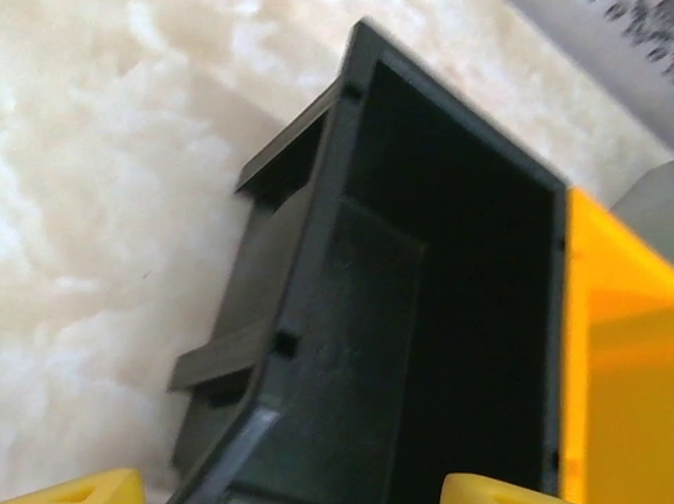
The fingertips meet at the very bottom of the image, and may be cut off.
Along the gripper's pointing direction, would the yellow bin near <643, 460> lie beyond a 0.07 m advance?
yes

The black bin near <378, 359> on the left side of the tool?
no

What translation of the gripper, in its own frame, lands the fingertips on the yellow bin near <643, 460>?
0.177 m to the right, 0.118 m down, 0.138 m forward

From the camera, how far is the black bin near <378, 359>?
~0.253 m

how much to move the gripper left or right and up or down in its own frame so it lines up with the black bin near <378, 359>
0.040 m to the right, 0.063 m down

